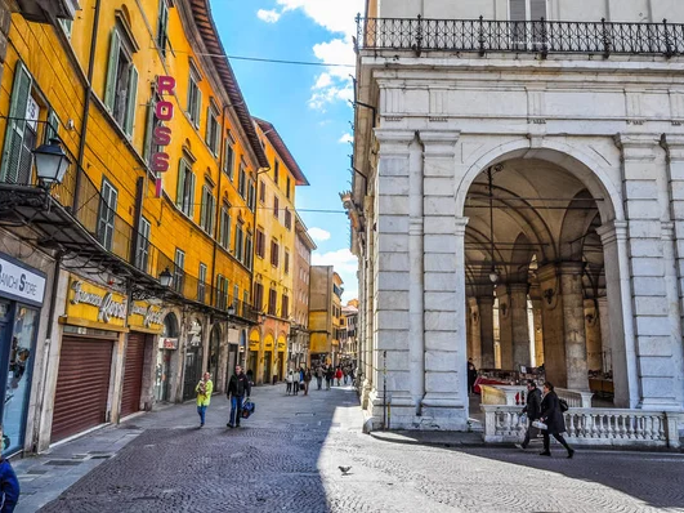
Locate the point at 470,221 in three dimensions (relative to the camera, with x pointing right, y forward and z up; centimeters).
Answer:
(650, 2596, 179)

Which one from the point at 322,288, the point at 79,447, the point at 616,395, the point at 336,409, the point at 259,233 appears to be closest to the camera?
the point at 79,447

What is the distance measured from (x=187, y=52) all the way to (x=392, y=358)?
14242 mm

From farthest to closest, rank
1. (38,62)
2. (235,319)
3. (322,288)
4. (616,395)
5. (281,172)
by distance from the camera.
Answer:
(322,288) → (281,172) → (235,319) → (616,395) → (38,62)

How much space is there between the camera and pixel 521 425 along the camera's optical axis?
442 inches

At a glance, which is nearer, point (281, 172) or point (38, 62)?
point (38, 62)

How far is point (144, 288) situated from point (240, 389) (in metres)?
3.96

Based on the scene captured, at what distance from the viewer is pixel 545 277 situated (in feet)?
69.0

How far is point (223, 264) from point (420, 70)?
583 inches

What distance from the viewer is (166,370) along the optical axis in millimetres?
18728

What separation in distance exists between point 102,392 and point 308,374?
14.0 meters

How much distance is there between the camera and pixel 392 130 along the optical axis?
13.5 m

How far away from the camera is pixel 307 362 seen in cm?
5219

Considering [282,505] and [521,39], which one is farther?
[521,39]

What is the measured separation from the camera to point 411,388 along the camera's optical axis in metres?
12.5

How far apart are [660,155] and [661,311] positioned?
13.7ft

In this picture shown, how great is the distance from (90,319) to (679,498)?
37.4 feet

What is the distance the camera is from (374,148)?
1657cm

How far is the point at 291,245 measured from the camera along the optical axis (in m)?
43.6

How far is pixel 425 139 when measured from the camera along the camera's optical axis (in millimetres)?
13536

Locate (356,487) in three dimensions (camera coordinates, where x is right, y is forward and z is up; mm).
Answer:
(204, 7420, -3328)

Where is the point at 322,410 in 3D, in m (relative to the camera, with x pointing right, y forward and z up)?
(-0.68, 18.05, -5.39)

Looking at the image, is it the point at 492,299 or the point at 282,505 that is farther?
the point at 492,299
